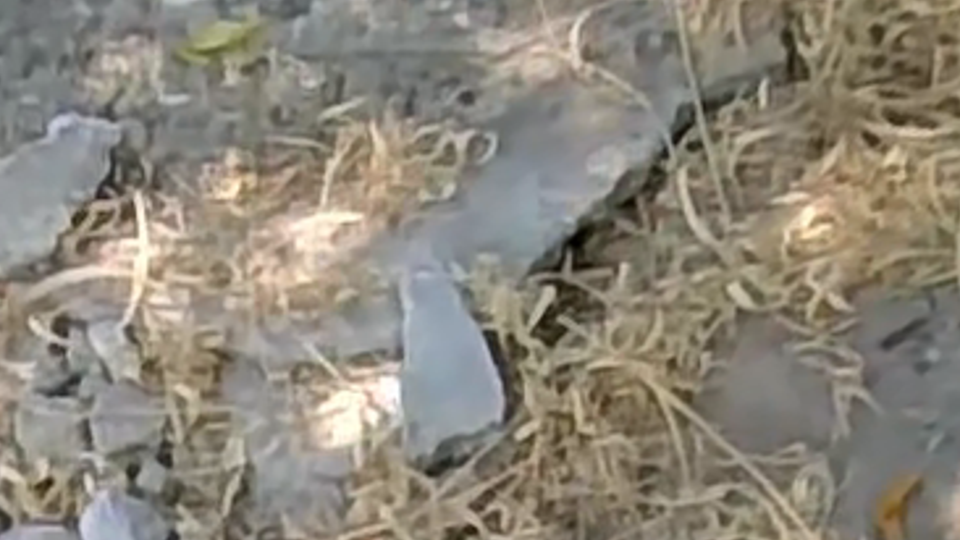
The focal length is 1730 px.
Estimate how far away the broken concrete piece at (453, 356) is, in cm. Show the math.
Edge pixels: (437, 268), (437, 464)
Physical size: about 12.8 cm
Size in the image = 464 - 268 = 196 px
Depth = focal length * physical size / size in the image = 1730 * 12.8 / 196 = 113.0 cm
